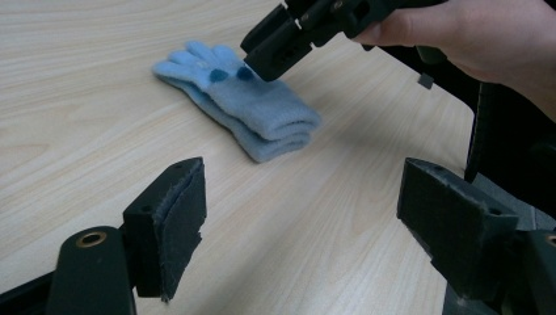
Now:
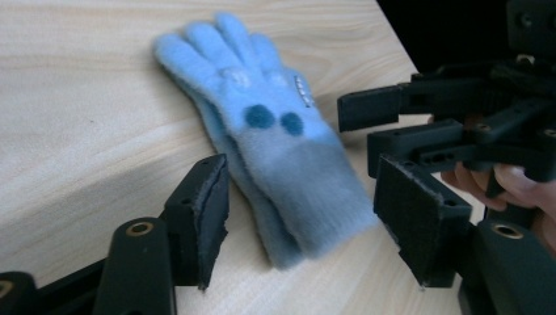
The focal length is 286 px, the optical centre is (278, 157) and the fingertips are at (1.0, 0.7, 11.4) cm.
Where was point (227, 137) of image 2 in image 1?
[203, 94]
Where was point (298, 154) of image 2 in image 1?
[250, 93]
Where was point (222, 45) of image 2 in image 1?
[190, 55]
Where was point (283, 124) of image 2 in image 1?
[238, 77]
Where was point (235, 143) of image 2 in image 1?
[208, 95]
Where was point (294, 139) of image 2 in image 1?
[247, 82]
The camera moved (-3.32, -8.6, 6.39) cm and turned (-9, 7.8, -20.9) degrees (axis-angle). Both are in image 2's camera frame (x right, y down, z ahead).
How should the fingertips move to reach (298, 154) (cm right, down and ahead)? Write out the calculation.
Match in image 1: (250, 93)
Lens distortion: small
Without the rotation = (250, 93) rotated by (9, -7.8, 20.9) degrees = (243, 29)
Parallax in y = 29 - 154 = -125 px
Pixels from centre = 29 - 157 = -128 px
Depth = (focal length * move down - pixels from centre * move ahead) / parallax = (286 * (-8.6) - (-128) * 6.39) / (-125) = (-2459.6 - (-817.92)) / (-125) = -1641.68 / (-125) = 13.1 cm
Right of the camera = (x - centre x) * depth / focal length = (298 - 278) * 13.1 / 286 = 0.9 cm
Down from the camera = (y - centre y) * depth / focal length = (154 - 157) * 13.1 / 286 = -0.1 cm
From the fingertips = (right, down, depth) - fingertips = (0.9, -0.1, 13.1) - (1.0, 0.7, 11.4) = (-0.1, -0.8, 1.7) cm
Would closing now pinch that exact spot? no
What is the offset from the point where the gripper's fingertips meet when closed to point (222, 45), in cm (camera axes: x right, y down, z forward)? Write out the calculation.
Match in image 1: (190, 55)
Lens distortion: small
Without the rotation = (190, 55) rotated by (9, -7.8, 20.9) degrees = (194, -41)
Parallax in y = -41 - 45 = -86 px
Pixels from centre = -41 - 157 = -198 px
Depth = (focal length * move down - pixels from centre * move ahead) / parallax = (286 * (-8.6) - (-198) * 6.39) / (-86) = (-2459.6 - (-1265.22)) / (-86) = -1194.38 / (-86) = 13.9 cm
Right of the camera = (x - centre x) * depth / focal length = (222 - 278) * 13.9 / 286 = -2.7 cm
Down from the camera = (y - centre y) * depth / focal length = (45 - 157) * 13.9 / 286 = -5.4 cm
From the fingertips = (right, down, depth) - fingertips = (-2.7, -5.4, 13.9) - (1.0, 0.7, 11.4) = (-3.7, -6.1, 2.5) cm
Would closing now pinch that exact spot? no
